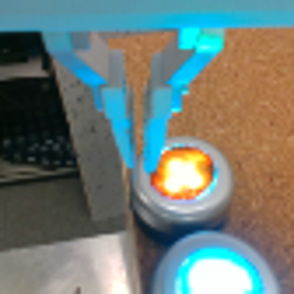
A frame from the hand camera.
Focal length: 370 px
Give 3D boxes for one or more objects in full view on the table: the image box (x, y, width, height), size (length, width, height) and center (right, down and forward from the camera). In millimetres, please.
1. round silver push light: [130, 136, 104, 98], [65, 59, 42], [25, 31, 247] mm

